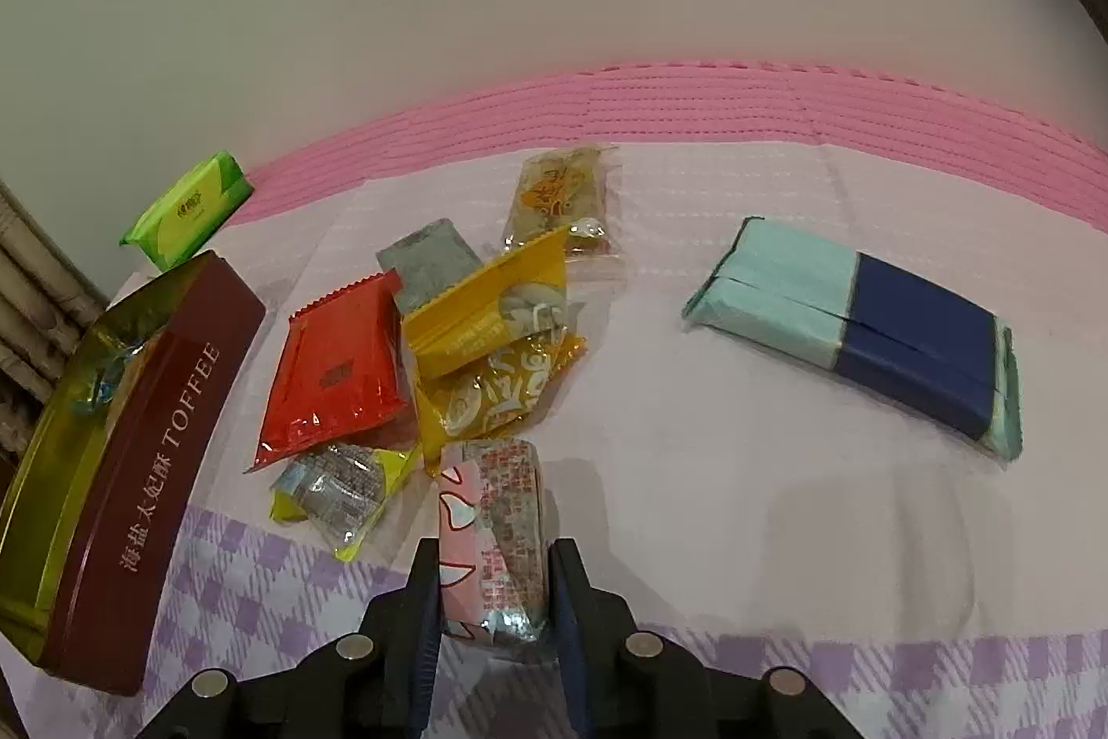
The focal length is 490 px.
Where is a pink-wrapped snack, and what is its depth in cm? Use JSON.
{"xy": [493, 558], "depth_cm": 10.0}
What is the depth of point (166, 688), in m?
0.141
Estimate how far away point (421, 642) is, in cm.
8.1
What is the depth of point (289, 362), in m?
0.186
